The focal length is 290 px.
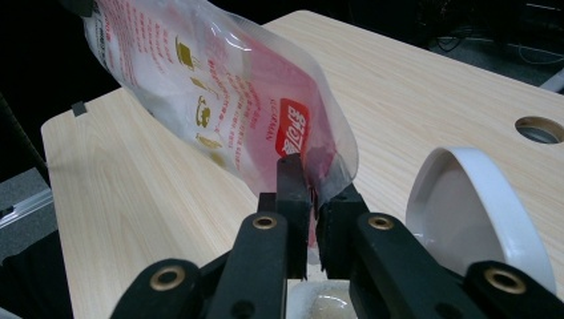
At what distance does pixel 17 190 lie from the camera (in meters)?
1.253

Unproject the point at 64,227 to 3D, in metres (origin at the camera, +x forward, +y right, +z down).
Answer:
(0.338, -0.255, 0.080)

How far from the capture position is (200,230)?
1.017 ft

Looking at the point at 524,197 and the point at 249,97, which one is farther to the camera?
the point at 524,197

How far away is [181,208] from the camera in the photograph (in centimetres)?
33.3

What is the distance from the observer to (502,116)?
0.363 meters

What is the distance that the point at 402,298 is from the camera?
5.2 cm

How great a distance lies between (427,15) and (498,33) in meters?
0.368

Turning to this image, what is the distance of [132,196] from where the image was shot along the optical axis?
1.170ft

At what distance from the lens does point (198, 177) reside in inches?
14.24

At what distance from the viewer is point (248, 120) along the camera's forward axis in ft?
0.399

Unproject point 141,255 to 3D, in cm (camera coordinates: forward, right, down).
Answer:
(29.9, -14.5, 10.0)

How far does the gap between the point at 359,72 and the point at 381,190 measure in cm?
23.6

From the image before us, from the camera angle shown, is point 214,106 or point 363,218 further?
point 214,106

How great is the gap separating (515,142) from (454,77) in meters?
0.141

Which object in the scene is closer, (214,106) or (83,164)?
(214,106)

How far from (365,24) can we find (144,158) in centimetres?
145.0
